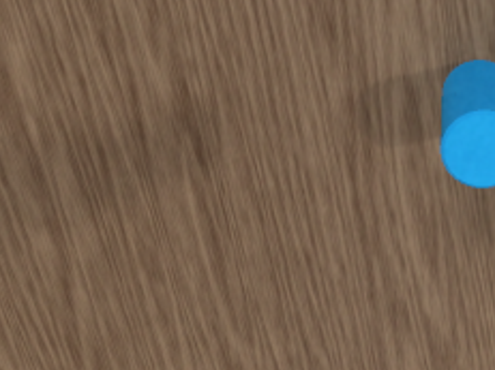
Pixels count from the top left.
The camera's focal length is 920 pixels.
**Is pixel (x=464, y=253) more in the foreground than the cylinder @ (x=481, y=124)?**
no

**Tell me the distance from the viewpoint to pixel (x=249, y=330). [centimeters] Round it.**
34 cm

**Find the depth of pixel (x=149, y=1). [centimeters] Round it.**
29 cm

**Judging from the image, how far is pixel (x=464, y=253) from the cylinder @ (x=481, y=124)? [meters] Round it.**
0.08 m

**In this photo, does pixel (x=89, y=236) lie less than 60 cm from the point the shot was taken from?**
yes

